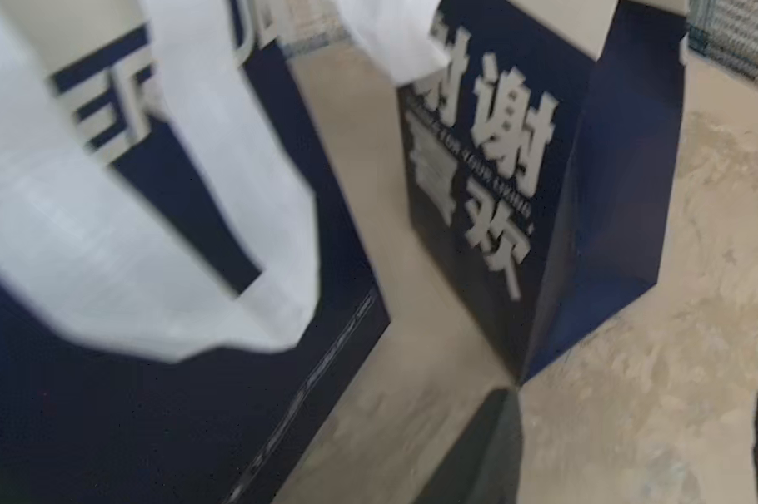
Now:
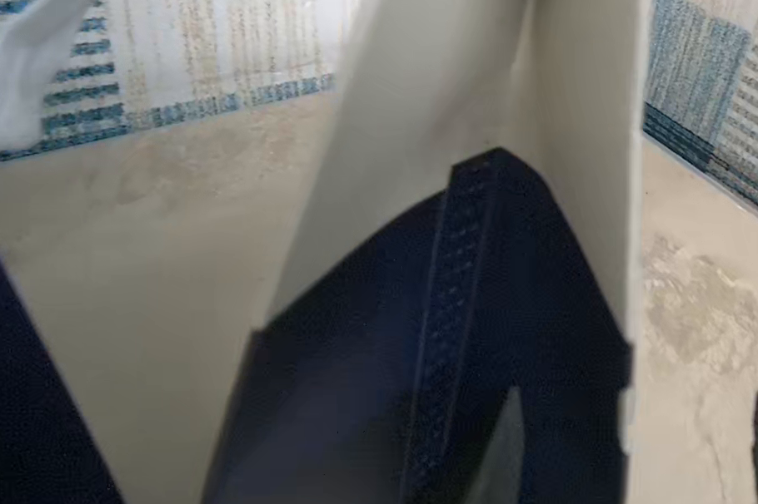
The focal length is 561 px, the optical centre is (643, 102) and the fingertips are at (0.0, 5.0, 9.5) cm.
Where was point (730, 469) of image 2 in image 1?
[707, 237]
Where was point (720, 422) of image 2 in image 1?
[702, 211]
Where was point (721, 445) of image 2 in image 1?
[701, 224]
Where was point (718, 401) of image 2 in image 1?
[700, 199]
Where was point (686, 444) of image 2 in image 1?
[677, 224]
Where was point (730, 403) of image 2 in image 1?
[709, 199]
